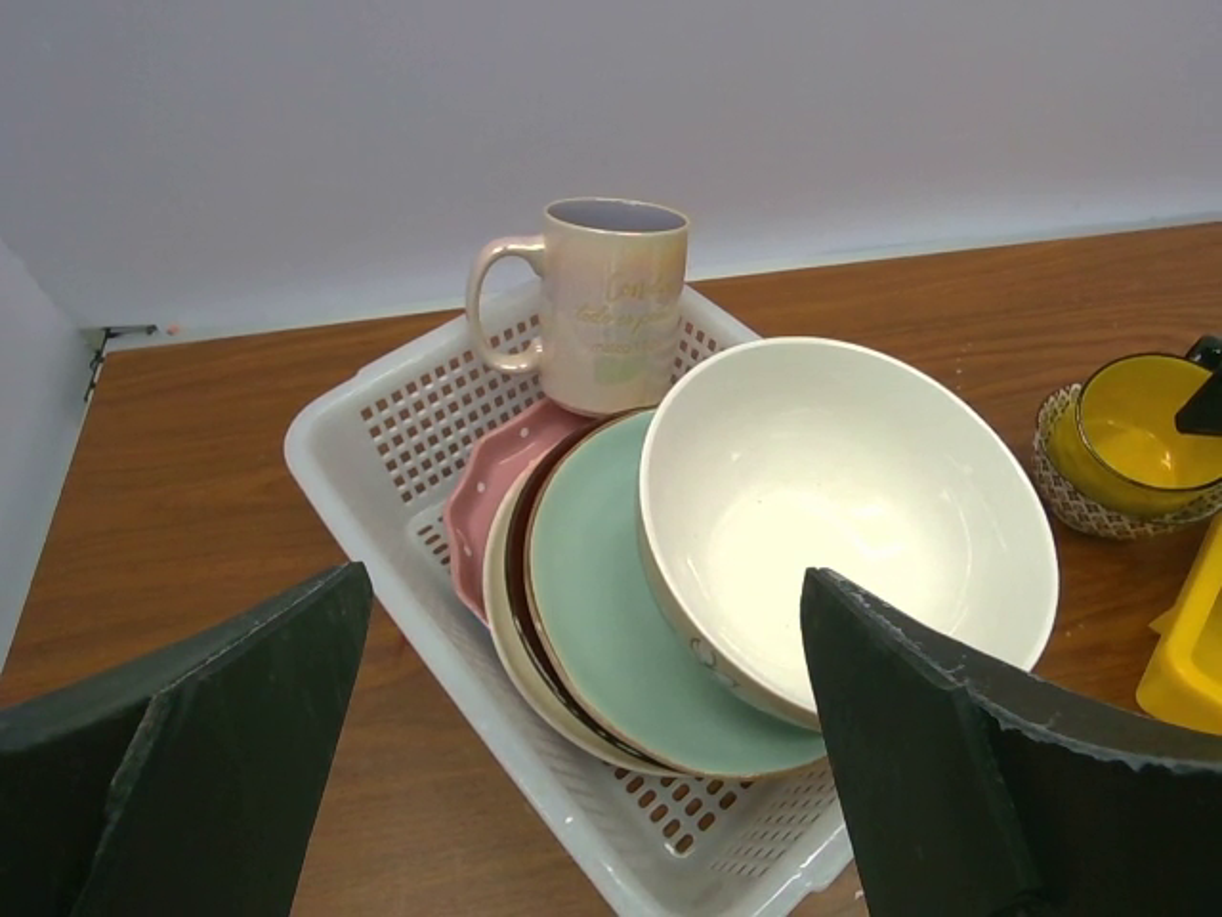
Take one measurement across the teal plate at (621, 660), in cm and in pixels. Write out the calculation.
Real size: about 16.8 cm
Edge pixels: (563, 461), (726, 776)
Size in the image = sqrt((726 - 563)^2 + (776 - 461)^2) = 355 px
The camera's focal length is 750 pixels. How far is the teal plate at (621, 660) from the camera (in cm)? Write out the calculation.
Depth = focal length * real size / size in the image = 750 * 16.8 / 355 = 35.5 cm
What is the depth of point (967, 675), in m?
0.09
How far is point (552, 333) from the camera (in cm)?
44.3
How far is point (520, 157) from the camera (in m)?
0.57
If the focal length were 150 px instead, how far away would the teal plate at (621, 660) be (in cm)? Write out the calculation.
Depth = focal length * real size / size in the image = 150 * 16.8 / 355 = 7.1 cm
